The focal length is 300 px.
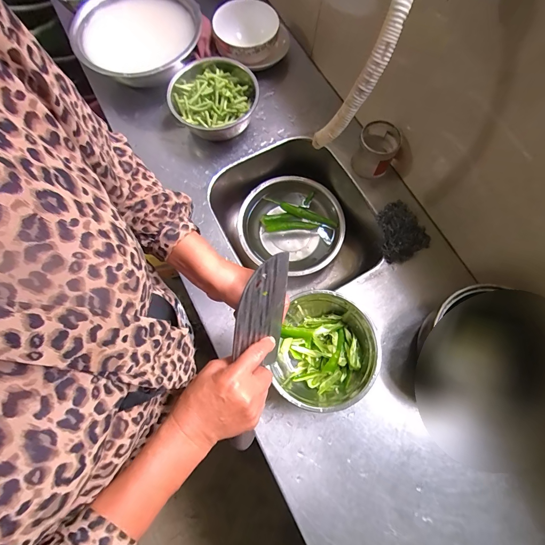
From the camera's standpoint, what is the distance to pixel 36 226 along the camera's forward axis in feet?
0.611

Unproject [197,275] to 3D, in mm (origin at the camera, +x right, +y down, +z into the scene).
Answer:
(-94, 4, 383)

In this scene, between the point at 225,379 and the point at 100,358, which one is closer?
the point at 100,358

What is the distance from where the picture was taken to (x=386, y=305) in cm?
59.2

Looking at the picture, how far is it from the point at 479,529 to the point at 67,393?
2.164 ft

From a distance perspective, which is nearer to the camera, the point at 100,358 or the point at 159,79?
the point at 100,358

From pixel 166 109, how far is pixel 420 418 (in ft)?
2.805

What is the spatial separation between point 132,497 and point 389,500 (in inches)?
16.87

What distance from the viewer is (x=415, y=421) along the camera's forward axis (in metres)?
0.529

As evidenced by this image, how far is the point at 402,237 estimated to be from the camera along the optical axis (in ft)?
1.924

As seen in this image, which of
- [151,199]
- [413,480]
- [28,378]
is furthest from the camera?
[413,480]

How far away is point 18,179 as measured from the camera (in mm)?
179

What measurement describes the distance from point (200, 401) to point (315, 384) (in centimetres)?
26.5

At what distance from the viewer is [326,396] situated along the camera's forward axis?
53.0cm

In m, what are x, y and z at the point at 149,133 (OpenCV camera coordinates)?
(-0.295, -0.335, 0.732)

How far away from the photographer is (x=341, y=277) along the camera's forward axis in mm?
783

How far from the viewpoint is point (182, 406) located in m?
0.327

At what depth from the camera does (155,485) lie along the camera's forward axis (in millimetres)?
299

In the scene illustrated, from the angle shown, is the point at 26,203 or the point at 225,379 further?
the point at 225,379

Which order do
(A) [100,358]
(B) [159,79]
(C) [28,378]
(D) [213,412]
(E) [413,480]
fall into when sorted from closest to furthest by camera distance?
(C) [28,378] < (A) [100,358] < (D) [213,412] < (E) [413,480] < (B) [159,79]

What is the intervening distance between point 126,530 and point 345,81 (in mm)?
1011

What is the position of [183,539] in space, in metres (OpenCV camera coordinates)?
(-0.319, 0.967, 1.092)
